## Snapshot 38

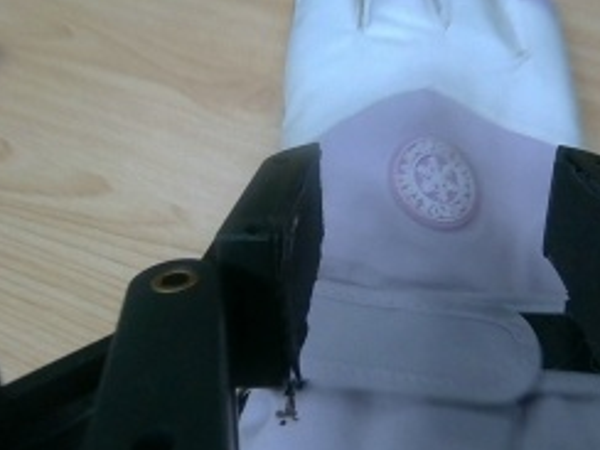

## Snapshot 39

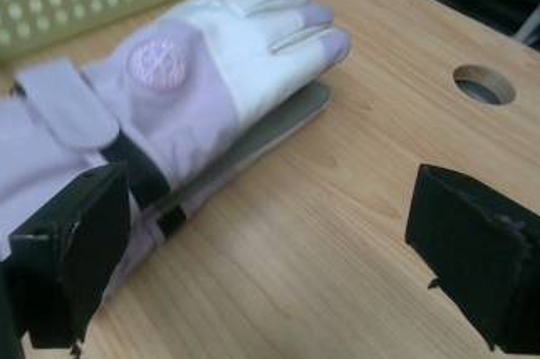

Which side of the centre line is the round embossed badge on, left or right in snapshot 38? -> right
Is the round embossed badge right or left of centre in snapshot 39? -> left
